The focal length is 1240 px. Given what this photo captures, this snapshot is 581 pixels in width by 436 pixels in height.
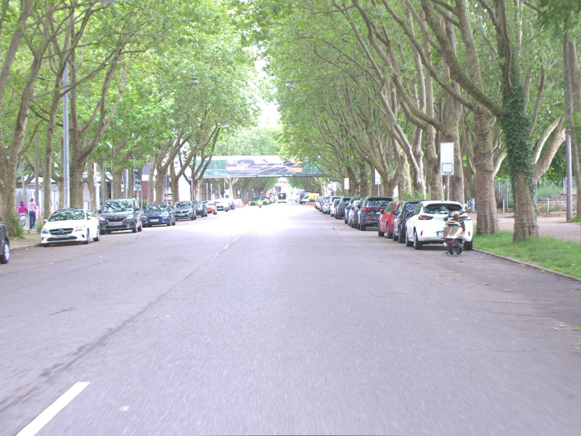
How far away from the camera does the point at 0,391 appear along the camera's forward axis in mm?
9727

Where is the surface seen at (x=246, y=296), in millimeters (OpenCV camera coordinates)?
(-685, 1205, 19180)

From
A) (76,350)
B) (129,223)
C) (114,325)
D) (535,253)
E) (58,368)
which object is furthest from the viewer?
(129,223)

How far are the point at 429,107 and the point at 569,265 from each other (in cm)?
3370

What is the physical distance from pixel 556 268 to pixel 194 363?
1682 centimetres

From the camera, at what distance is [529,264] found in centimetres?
2917

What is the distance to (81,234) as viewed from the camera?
47.2m

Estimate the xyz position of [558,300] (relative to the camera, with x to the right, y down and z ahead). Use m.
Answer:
(4.13, 1.26, 19.17)

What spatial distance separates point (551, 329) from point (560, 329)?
11 centimetres

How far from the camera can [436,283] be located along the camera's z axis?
22.7 meters

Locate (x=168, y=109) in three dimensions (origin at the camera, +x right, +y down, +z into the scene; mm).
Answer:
(-7657, -6753, 78213)

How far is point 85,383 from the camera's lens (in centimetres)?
1007

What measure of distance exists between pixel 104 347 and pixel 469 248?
2113 centimetres

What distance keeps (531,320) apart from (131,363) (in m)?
6.44

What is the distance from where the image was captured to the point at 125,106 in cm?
7935

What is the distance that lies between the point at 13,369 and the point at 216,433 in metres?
3.63

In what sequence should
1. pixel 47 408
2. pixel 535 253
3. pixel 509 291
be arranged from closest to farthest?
pixel 47 408 → pixel 509 291 → pixel 535 253

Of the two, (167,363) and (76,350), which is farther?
(76,350)

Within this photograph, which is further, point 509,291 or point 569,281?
point 569,281

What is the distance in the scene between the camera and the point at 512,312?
1705cm

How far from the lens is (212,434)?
804cm

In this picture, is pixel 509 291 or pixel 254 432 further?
pixel 509 291

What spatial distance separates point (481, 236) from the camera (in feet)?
120
